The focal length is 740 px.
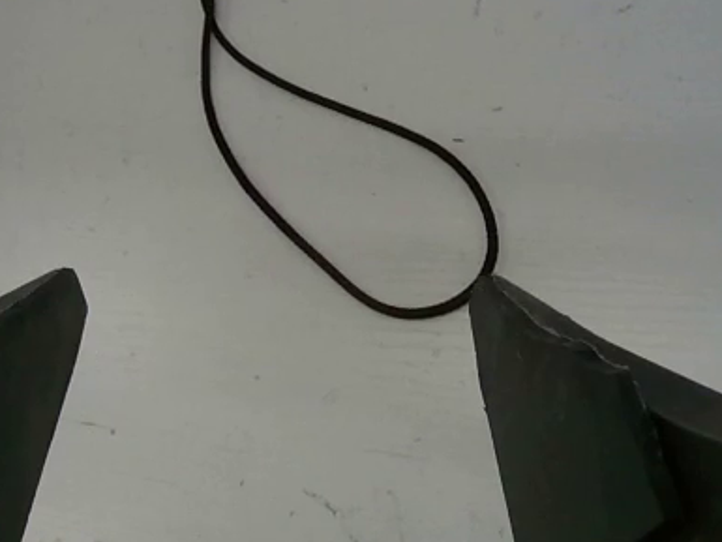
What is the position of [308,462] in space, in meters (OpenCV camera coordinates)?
(-0.022, 0.077, 0.304)

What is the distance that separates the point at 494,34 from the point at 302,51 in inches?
3.57

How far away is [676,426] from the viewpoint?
0.256 ft

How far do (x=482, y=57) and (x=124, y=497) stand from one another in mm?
250

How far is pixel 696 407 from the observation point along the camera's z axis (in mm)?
85

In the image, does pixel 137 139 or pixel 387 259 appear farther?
pixel 137 139

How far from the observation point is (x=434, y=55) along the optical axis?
1.091ft

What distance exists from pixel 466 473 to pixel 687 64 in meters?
0.188

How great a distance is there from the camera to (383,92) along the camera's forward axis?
1.096 feet

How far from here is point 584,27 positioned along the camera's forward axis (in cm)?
31.9

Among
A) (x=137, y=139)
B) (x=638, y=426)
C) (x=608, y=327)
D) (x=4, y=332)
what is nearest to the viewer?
(x=638, y=426)

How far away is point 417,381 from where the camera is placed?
301mm

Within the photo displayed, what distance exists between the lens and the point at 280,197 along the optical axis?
334 mm

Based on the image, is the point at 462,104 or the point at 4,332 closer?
the point at 4,332

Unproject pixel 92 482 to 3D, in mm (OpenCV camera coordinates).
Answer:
(-119, 94, 324)

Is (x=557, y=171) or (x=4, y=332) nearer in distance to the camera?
(x=4, y=332)

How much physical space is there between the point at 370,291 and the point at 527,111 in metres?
0.102

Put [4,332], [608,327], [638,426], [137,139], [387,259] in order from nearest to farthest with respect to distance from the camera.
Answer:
[638,426] → [4,332] → [608,327] → [387,259] → [137,139]

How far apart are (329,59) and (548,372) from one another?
266 millimetres

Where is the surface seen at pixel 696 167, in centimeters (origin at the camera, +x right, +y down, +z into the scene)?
(13.1, -4.1, 29.5)

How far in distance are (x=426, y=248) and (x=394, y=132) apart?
0.183 feet

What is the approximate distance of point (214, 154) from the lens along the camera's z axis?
1.143 feet

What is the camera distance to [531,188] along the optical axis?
308 millimetres
